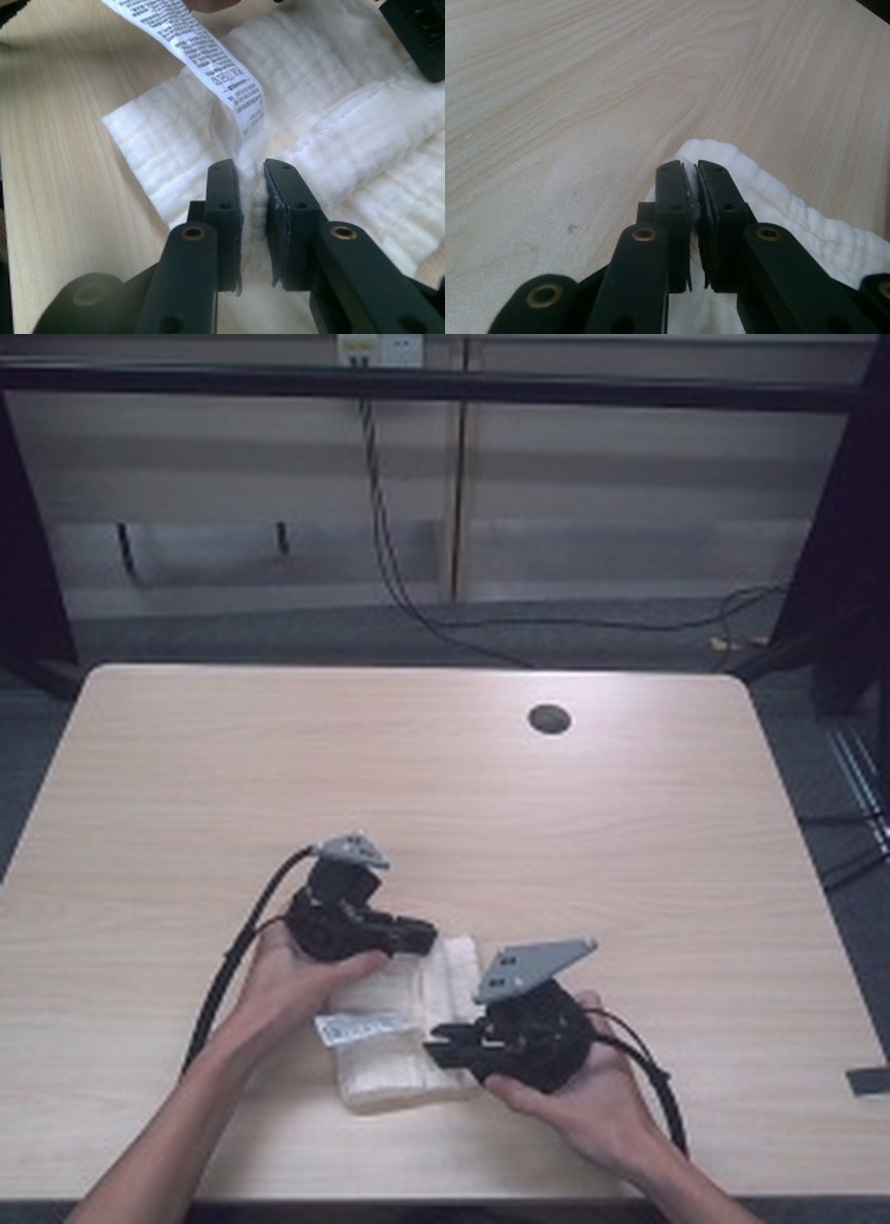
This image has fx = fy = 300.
Is pixel (706, 244) further back in the scene than pixel (609, 95)? Format: JSON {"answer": false}
How much distance separates the camera from the cloth at (797, 209), in m? Format: JSON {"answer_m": 0.147}
How far is pixel (465, 90) from where the picture was taken, in m? Format: JSON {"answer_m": 0.126}
Depth reading at pixel (597, 176), in m? Format: JSON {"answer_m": 0.129}
distance from camera to pixel (680, 308), in m? Format: JSON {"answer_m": 0.091}
Need the farther of pixel (582, 15) and pixel (639, 235) from the camera. Format: JSON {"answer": "pixel (582, 15)"}
